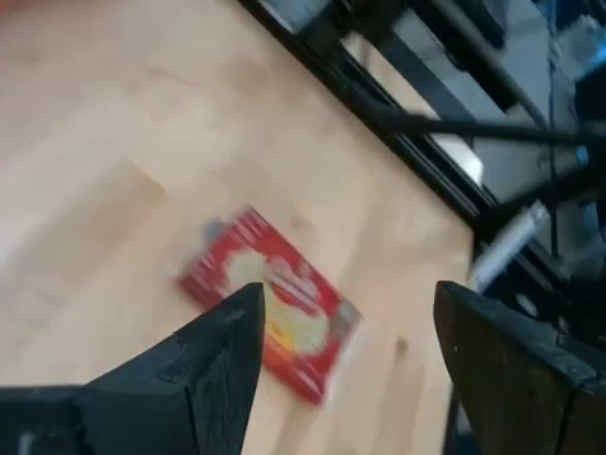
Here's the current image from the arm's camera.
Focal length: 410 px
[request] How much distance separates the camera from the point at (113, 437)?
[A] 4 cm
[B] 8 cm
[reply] [A]
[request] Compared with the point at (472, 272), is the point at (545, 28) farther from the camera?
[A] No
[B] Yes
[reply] [B]
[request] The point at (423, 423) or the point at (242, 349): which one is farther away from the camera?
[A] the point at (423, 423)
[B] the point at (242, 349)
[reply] [A]
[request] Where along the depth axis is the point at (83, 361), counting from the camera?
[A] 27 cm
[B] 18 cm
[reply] [A]
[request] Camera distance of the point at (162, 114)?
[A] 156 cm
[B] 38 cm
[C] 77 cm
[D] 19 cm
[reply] [B]
